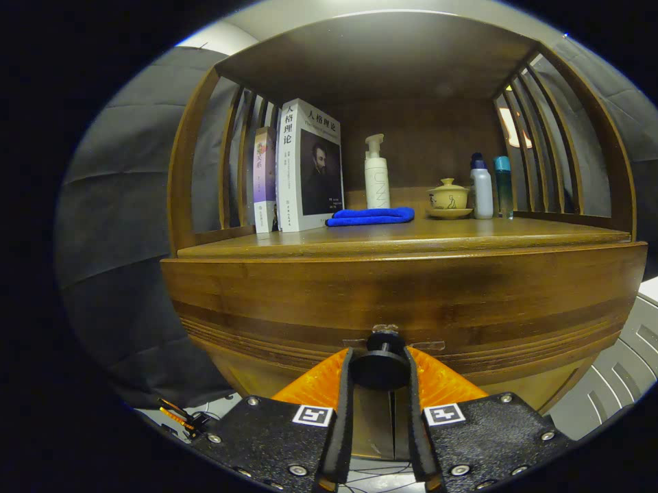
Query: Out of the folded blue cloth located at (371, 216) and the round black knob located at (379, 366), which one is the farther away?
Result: the folded blue cloth
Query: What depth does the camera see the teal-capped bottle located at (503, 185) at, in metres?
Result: 0.324 m
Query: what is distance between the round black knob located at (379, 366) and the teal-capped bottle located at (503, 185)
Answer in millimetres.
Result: 431 mm
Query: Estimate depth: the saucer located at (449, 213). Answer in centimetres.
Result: 34.8 cm
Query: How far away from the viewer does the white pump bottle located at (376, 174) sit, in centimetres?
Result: 40.4 cm
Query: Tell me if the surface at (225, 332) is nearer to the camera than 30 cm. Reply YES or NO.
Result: YES
